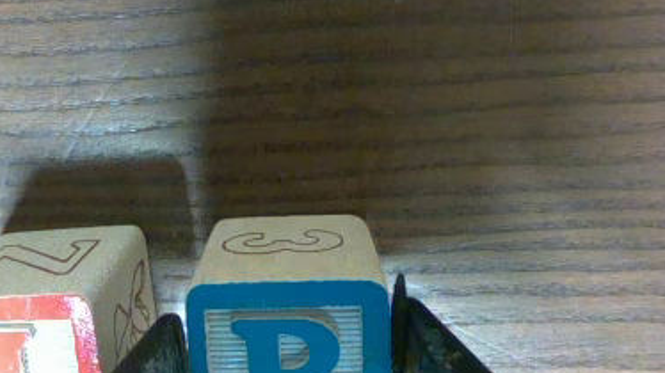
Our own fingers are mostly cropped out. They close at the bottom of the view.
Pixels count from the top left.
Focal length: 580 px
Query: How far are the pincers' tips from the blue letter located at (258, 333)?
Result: 15mm
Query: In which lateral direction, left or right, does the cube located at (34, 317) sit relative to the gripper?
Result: Left
